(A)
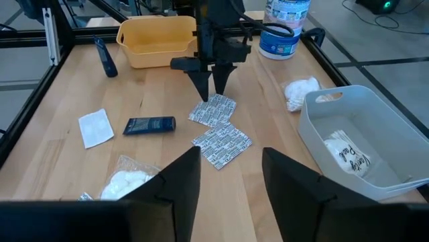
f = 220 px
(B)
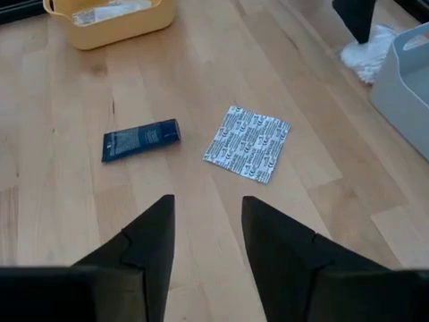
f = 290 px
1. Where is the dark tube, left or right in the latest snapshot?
Left
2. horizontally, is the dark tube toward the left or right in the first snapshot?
Left
